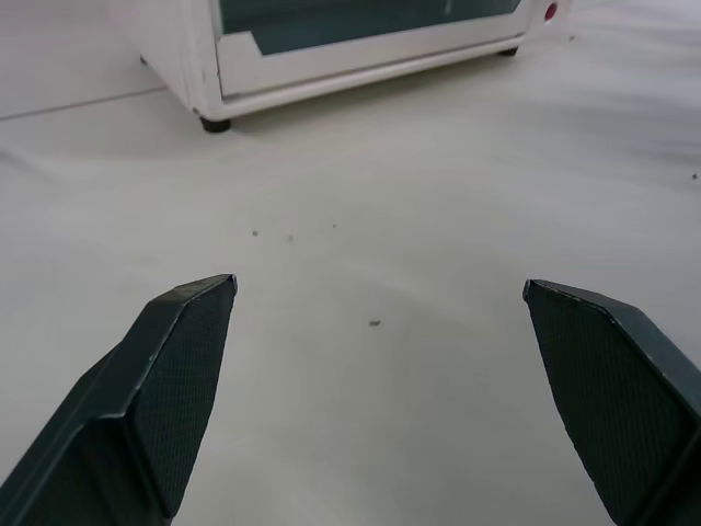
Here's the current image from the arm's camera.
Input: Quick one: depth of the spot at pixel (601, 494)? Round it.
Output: 3 inches
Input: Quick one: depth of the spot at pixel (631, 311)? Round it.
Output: 3 inches
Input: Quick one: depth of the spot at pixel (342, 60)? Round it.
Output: 10 inches
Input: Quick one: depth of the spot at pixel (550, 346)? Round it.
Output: 4 inches
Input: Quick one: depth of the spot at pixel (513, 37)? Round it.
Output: 13 inches
